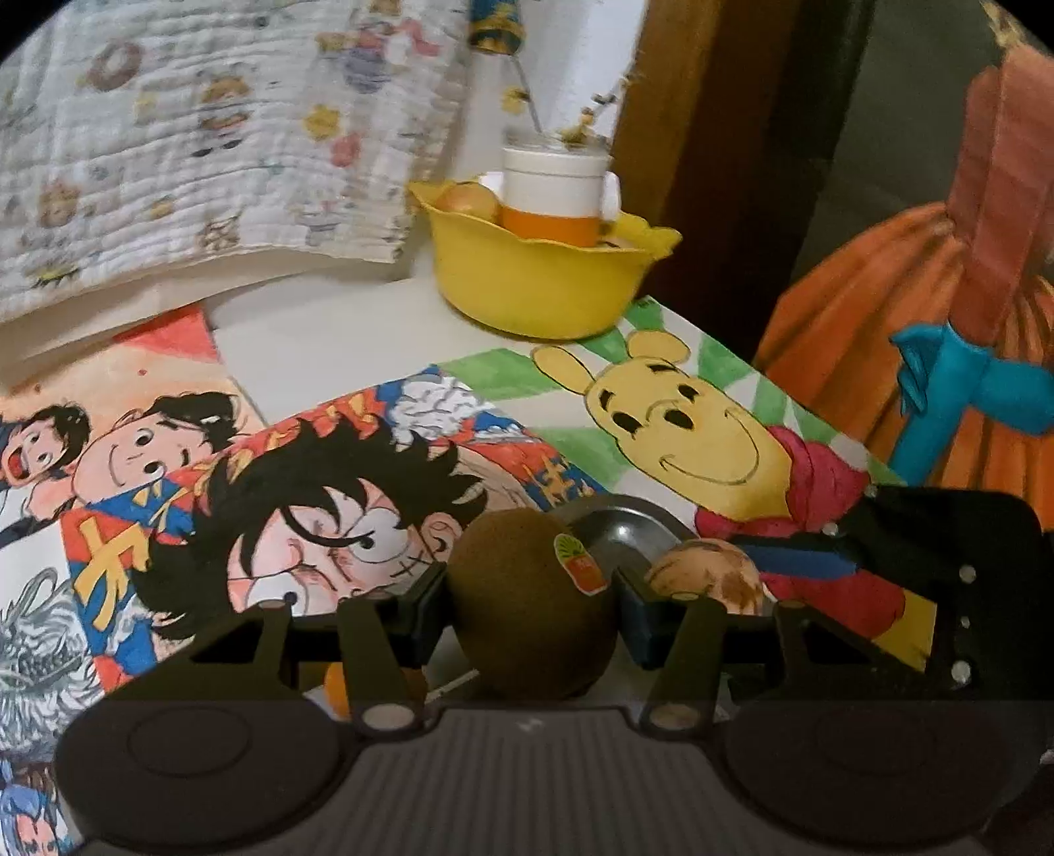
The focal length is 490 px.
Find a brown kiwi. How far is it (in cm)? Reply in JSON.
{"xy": [539, 640], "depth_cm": 12.1}
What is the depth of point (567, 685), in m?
0.125
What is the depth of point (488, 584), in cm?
12.9
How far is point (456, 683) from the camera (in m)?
0.172
